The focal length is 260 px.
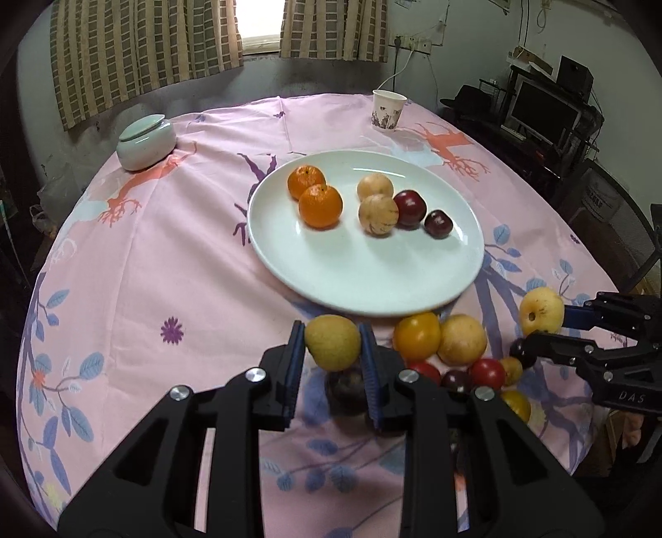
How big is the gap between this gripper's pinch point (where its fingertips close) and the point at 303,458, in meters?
0.103

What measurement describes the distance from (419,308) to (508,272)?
16.5 cm

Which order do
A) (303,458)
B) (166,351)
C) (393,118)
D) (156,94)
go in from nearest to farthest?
(303,458) → (166,351) → (393,118) → (156,94)

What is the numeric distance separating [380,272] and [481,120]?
119.5cm

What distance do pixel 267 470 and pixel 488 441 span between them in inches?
6.09

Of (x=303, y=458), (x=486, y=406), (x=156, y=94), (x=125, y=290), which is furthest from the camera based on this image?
(x=156, y=94)

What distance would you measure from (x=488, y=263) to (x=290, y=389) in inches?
10.91

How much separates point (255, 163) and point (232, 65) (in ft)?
2.669

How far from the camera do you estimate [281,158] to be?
1.219 feet

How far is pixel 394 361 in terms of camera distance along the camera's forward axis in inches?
3.57

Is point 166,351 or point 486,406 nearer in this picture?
point 486,406

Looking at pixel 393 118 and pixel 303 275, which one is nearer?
pixel 303 275

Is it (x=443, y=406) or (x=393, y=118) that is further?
(x=393, y=118)

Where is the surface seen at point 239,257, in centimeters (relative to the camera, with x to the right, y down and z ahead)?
(-9.3, -0.6, 24.7)

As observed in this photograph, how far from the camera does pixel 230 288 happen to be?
0.737ft

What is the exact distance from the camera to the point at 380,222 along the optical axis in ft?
0.831

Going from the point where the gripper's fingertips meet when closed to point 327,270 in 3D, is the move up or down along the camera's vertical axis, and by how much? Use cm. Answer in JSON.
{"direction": "up", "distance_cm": 2.8}

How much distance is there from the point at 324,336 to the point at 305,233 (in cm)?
17.2

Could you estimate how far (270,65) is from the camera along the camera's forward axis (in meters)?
0.835

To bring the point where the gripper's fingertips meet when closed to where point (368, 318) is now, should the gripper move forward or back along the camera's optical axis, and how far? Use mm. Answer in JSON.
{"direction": "forward", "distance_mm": 83}

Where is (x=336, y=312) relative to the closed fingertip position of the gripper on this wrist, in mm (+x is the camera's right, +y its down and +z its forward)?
(5, 7, 82)

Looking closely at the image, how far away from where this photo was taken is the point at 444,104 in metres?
1.060

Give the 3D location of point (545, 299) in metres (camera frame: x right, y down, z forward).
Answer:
(0.143, 0.024, 0.123)

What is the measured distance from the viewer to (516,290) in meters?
0.236

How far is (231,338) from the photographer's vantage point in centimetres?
19.4

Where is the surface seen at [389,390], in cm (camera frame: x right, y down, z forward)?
(1.9, 4.2, 7.5)

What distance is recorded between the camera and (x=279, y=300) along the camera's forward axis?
0.213 metres
